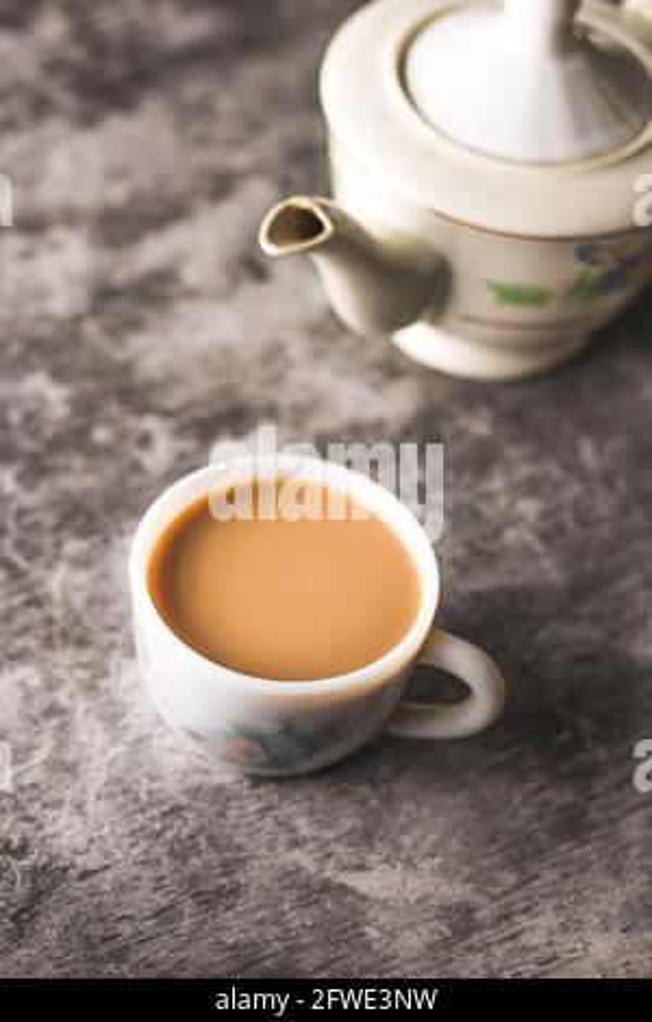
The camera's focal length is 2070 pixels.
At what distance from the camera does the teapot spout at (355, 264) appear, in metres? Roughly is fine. The depth is 0.61 metres.
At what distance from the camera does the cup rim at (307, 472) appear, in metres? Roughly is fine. The depth is 0.58 metres.
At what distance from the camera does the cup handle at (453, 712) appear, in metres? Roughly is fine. The depth is 0.58 metres.
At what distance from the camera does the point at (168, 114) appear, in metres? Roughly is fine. The depth is 0.77 metres.
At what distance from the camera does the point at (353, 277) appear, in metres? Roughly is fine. The depth is 0.62 metres.
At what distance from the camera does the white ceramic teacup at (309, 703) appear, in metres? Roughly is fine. The depth is 0.53 metres.
